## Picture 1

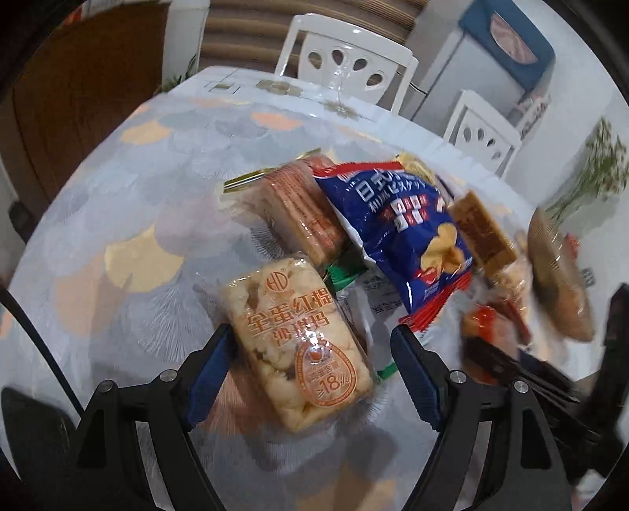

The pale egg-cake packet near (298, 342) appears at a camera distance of 9.3 centimeters.
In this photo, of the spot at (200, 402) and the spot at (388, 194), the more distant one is the spot at (388, 194).
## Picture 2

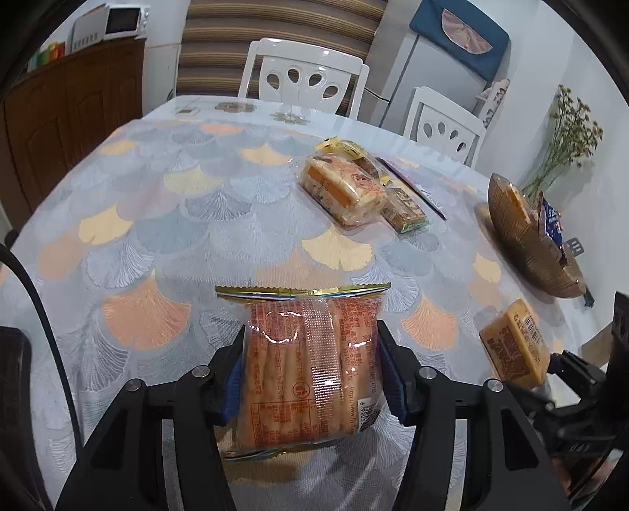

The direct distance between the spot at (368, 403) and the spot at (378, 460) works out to 4.8 centimeters.
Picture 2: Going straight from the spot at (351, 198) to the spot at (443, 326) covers 12.5 centimeters.
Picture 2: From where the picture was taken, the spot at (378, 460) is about 9.2 centimeters away.
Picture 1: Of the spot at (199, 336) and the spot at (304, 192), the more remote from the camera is the spot at (304, 192).
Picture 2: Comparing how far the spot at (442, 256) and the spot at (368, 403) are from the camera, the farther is the spot at (442, 256).
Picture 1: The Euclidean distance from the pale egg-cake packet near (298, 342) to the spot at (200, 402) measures 4.5 centimeters.
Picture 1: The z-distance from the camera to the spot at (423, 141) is 40.5 centimeters.
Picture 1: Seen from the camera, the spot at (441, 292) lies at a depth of 12.4 centimeters.
